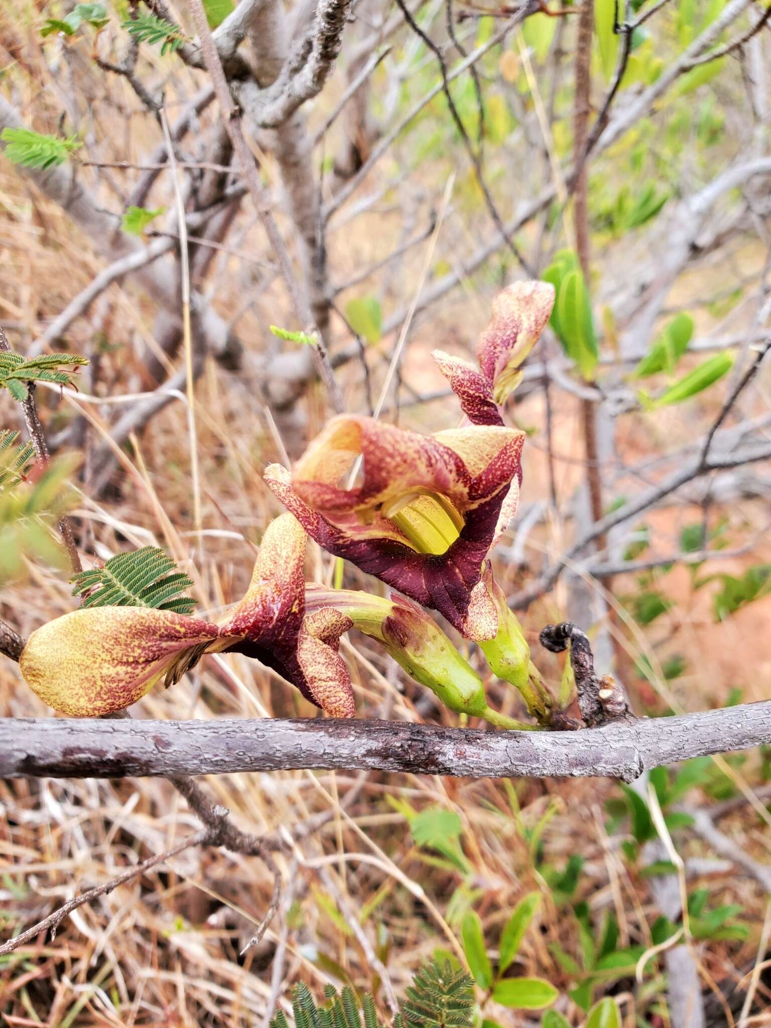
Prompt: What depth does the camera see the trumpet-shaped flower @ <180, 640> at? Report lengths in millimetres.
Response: It's about 164 mm away.

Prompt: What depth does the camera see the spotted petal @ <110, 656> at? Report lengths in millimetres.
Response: It's about 157 mm away.

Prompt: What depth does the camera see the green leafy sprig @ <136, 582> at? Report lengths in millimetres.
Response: It's about 188 mm away.

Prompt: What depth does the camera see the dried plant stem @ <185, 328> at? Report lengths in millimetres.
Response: It's about 297 mm away.

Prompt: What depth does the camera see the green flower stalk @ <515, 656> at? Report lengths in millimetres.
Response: It's about 204 mm away.

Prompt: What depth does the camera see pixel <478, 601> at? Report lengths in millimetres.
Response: It's about 193 mm away.

